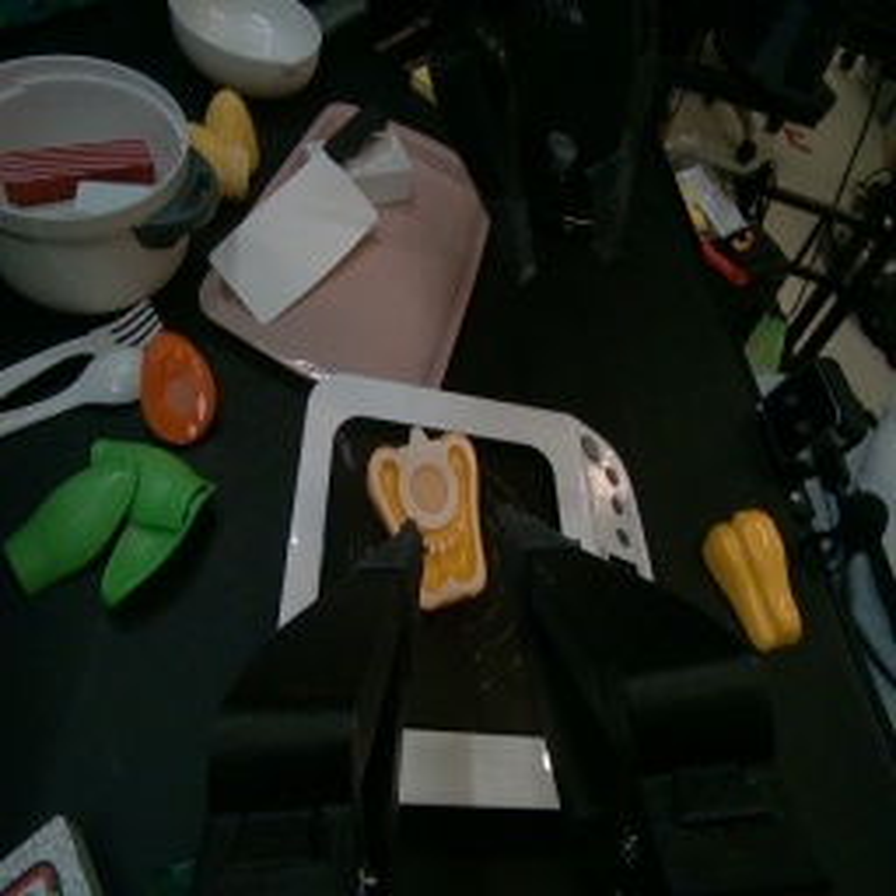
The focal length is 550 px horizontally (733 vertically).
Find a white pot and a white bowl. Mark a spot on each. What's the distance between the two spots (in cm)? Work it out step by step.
White pot: pixel (78, 218), depth: about 24.9 cm
White bowl: pixel (246, 36), depth: about 43.0 cm
Difference across the image: about 16.7 cm
Depth difference = 43.0 - 24.9 = 18.1 cm
Total distance = sqrt(difference across the image^2 + depth difference^2) = sqrt(16.7^2 + 18.1^2) = 24.6 cm
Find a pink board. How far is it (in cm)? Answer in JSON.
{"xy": [351, 299], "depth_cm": 33.8}
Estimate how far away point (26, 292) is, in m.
0.27
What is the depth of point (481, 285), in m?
0.38
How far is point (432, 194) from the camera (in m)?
0.41
